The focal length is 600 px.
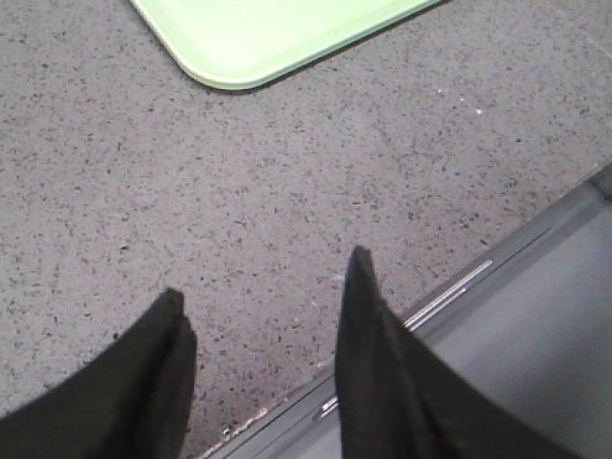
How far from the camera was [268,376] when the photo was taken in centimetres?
26.7

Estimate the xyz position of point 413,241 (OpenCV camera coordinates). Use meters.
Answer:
(0.054, 0.006, 0.309)

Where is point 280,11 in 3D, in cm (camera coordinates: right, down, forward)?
(-1.6, -13.5, 36.9)

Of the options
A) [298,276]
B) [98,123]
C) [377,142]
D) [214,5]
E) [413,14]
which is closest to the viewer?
[298,276]

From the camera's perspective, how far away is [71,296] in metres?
0.270

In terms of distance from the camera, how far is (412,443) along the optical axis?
0.274 feet

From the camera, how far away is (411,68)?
0.365 m

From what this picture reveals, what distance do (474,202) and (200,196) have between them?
0.471ft

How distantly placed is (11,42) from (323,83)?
17.7 cm

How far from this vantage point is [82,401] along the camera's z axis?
7.8 cm

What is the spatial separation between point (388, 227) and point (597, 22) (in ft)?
0.740

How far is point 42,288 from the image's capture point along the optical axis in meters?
0.269

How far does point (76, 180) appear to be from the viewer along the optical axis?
0.297 meters

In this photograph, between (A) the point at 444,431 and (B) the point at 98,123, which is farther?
(B) the point at 98,123

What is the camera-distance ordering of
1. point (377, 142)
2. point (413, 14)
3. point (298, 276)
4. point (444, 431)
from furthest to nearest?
point (413, 14)
point (377, 142)
point (298, 276)
point (444, 431)

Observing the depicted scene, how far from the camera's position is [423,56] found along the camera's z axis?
0.371m

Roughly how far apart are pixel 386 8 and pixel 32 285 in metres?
0.264

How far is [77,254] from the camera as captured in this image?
27.9cm

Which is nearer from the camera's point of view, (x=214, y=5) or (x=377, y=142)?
(x=377, y=142)

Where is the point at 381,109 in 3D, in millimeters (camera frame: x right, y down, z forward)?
(43, -69, 347)

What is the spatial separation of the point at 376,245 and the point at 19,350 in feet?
0.555

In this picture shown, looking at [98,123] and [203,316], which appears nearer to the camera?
[203,316]
